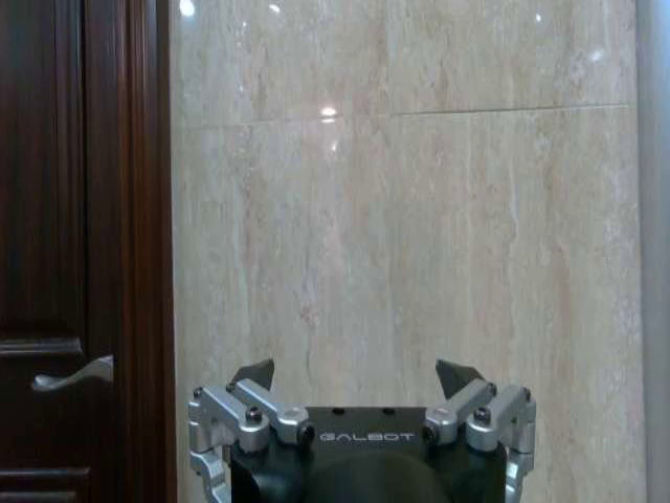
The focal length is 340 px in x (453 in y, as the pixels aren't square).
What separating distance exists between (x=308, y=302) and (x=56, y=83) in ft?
1.402

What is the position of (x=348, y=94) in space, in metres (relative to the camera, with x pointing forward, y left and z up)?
(0.333, -0.008, 0.119)

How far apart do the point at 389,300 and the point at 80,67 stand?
1.541ft

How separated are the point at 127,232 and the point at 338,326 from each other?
0.221m

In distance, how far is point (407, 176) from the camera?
32.8 centimetres

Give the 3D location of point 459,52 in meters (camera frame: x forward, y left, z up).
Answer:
(0.326, -0.114, 0.148)

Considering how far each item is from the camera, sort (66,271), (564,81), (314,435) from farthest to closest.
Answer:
1. (66,271)
2. (564,81)
3. (314,435)

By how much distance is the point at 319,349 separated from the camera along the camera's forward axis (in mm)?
332

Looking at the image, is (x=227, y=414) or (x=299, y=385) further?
(x=299, y=385)

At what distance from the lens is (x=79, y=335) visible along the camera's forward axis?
44.6cm

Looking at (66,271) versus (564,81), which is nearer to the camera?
(564,81)

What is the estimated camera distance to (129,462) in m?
0.326

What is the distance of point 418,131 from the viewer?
0.328 metres

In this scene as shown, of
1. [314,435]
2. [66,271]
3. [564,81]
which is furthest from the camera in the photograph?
[66,271]

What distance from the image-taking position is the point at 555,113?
32.0 centimetres

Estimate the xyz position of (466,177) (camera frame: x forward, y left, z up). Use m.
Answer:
(0.324, -0.120, 0.057)

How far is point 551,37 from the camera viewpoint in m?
0.321

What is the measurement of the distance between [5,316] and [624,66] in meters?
0.756

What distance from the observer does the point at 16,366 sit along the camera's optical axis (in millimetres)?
450

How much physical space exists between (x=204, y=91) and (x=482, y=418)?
0.335m

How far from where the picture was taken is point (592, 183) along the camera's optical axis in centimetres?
31.7

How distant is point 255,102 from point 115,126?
14.6 cm

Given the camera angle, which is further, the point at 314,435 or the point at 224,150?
the point at 224,150
